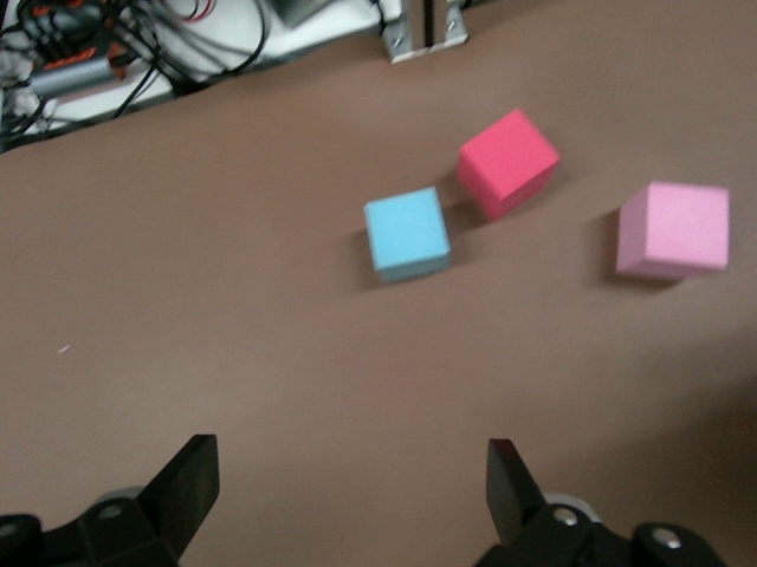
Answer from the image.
Prompt: Does the direction the gripper faces take it within 0.044 meters of the small matte light-blue cube at 406,223? Format: JSON
Response: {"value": false}

Prompt: If the end effector travels 0.099 meters straight along where it's pointed, does it stop short of the small matte light-blue cube at 406,223? Format: JSON
Response: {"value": true}

Prompt: How much further along its pointing direction must the tool tip go to reach the level of the pink block at 509,162? (in m) Format: JSON
Response: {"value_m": 0.236}

Prompt: so is the pink block at 509,162 left of the tool tip or what
Format: JSON
Response: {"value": false}

